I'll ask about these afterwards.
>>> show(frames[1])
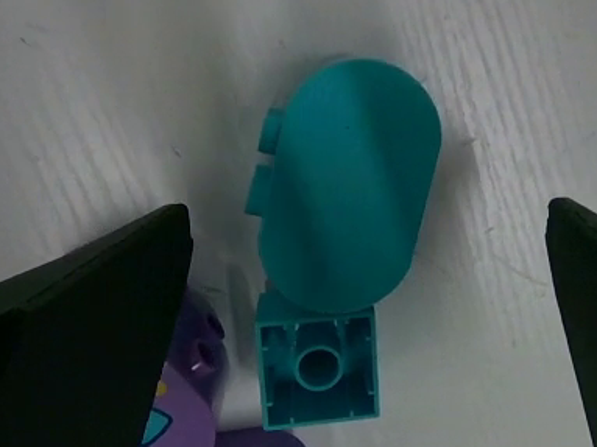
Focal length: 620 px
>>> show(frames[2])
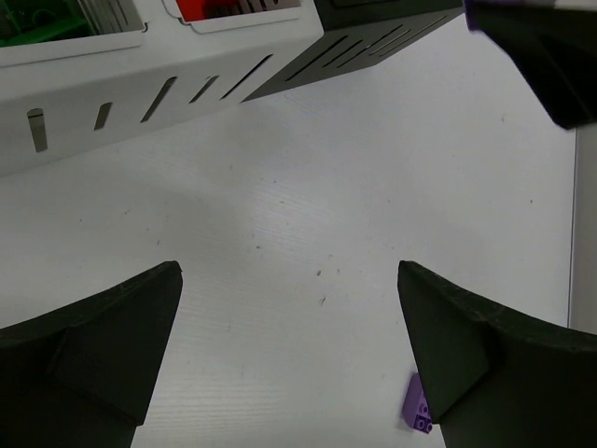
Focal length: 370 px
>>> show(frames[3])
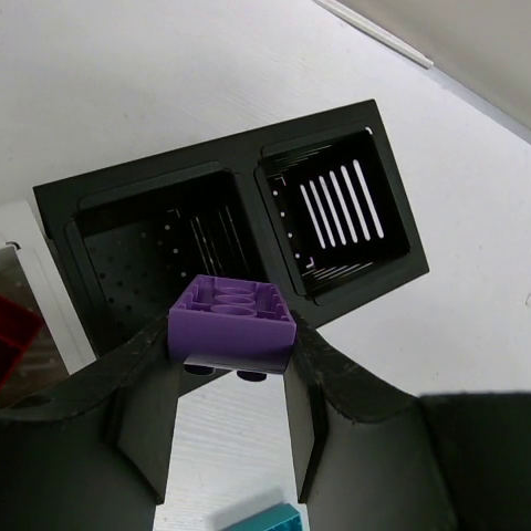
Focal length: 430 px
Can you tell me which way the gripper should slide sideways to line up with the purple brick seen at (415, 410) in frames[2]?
right

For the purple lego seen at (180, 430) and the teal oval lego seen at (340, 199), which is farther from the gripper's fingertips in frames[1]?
purple lego

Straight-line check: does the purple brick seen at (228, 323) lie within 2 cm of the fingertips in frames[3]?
no

